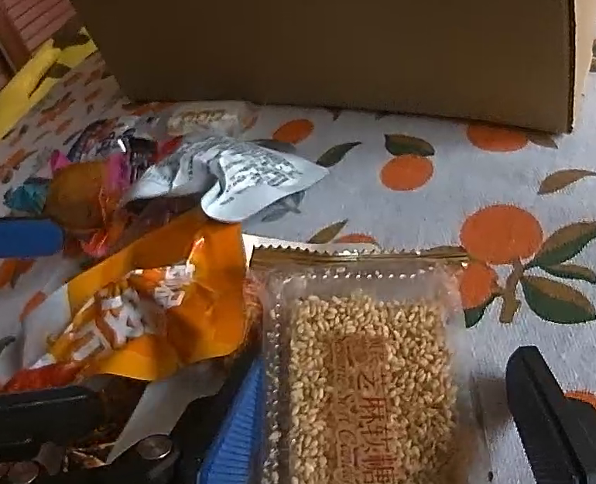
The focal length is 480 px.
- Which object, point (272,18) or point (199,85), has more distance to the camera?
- point (199,85)
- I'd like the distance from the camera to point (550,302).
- 0.123 meters
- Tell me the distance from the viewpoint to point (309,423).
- 0.098 meters
